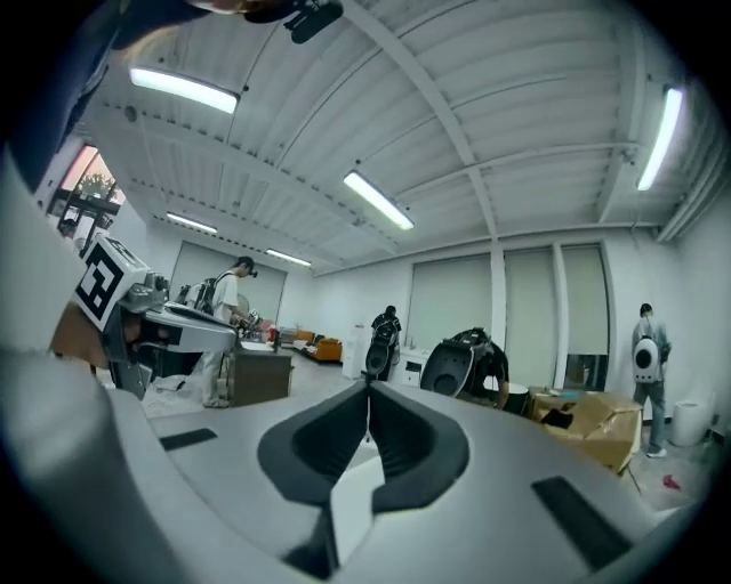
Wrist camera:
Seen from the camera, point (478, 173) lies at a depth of 148.5 centimeters.
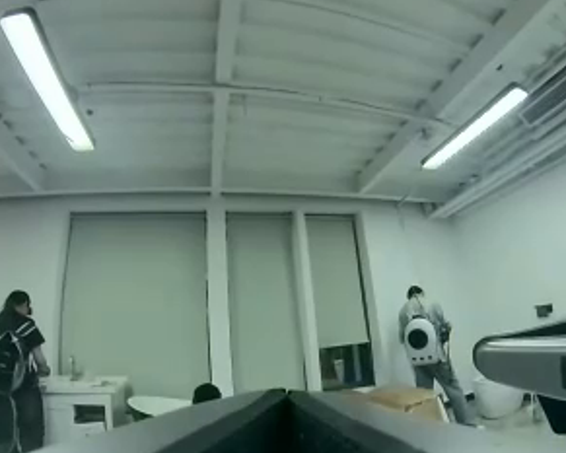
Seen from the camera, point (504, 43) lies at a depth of 158.7 centimeters.
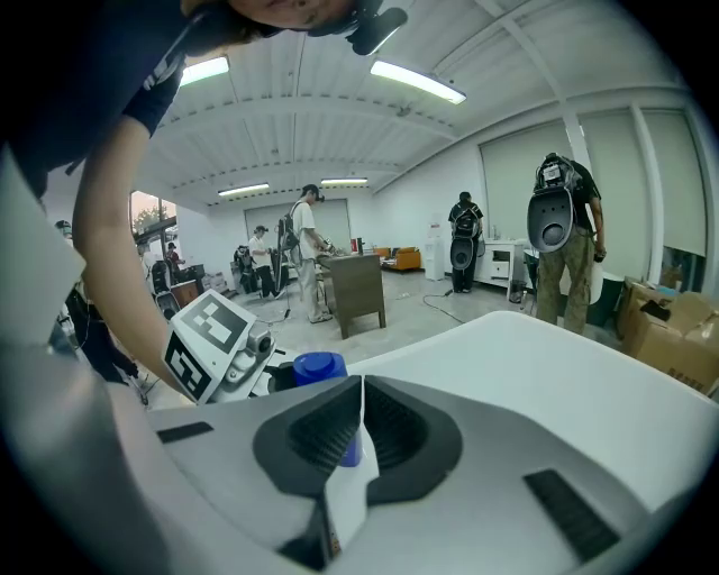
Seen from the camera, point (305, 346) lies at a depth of 163.1 centimeters.
